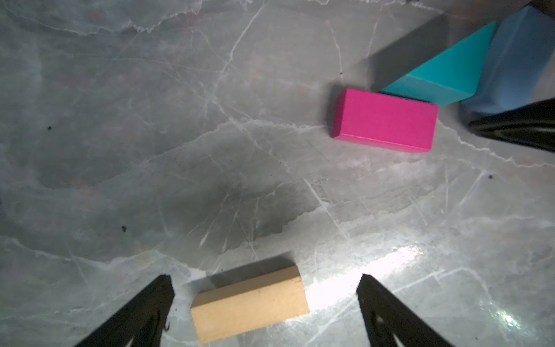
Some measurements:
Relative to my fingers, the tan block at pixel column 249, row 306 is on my left.
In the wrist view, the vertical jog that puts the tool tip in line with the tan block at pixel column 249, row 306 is 4.2 centimetres down.
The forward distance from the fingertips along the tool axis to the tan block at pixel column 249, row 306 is 1.5 centimetres.
